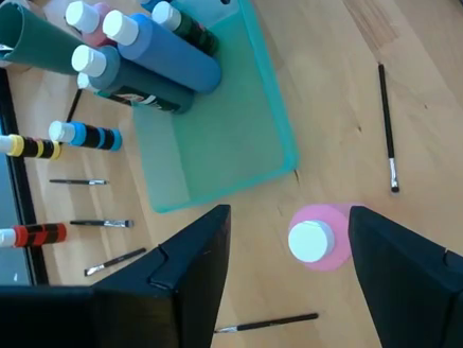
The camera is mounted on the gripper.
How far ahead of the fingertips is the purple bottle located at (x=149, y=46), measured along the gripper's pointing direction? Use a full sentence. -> The purple bottle located at (x=149, y=46) lies ahead of the gripper tips, along the gripper axis, by 10.8 inches.
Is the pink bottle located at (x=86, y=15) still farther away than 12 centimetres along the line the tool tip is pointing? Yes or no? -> Yes
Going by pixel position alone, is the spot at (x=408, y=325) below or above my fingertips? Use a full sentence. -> The spot at (x=408, y=325) appears below the fingertips in the photo.
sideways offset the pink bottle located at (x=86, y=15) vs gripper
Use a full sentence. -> The off-center distance of the pink bottle located at (x=86, y=15) from the gripper centerline is 7.6 inches left.
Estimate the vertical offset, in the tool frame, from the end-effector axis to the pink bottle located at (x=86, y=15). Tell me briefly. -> Move the gripper 3.0 inches up.
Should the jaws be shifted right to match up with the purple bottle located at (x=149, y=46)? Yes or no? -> No
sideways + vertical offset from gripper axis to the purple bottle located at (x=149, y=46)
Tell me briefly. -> Shift 4.8 inches left and 1.8 inches up.
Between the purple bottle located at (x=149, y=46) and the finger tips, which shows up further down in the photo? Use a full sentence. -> In the photo, the finger tips appear further down.
